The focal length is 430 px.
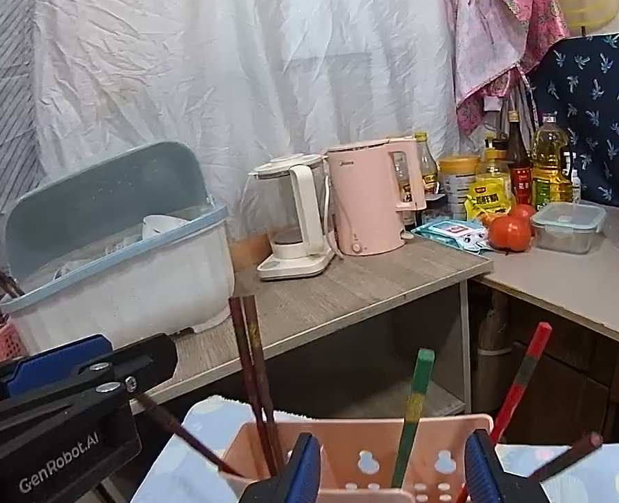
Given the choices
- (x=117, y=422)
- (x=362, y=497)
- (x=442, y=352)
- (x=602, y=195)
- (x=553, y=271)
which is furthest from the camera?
(x=602, y=195)

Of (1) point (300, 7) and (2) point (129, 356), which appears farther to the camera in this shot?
(1) point (300, 7)

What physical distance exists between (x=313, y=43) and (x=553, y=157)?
0.64 meters

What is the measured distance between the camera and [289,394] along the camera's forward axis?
3.407 ft

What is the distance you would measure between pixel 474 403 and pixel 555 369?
0.25 meters

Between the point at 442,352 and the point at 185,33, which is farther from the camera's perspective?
the point at 442,352

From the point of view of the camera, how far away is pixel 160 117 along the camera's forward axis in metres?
0.83

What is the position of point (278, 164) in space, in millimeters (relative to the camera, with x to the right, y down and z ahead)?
(-64, -172, 840)

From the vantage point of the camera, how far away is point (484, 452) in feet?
0.30

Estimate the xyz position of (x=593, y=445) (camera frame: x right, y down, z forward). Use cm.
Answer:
(12.4, 8.2, 14.4)

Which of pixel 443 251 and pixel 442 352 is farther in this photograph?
pixel 442 352

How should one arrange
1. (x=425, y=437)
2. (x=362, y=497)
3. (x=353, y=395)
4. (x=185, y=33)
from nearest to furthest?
(x=362, y=497), (x=425, y=437), (x=185, y=33), (x=353, y=395)

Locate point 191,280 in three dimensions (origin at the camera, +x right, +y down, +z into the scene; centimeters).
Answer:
(-18.5, 4.0, 65.2)

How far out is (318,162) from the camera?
0.84 meters

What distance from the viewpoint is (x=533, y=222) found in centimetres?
80.7

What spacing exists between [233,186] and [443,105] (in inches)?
23.50

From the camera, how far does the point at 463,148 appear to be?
1.16m

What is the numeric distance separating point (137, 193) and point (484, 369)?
84.3cm

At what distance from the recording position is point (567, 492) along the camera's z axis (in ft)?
0.93

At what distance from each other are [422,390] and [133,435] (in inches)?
5.08

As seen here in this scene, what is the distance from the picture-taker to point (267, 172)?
828 millimetres

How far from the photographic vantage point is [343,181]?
0.85m

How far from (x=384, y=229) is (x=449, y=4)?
72.2 cm
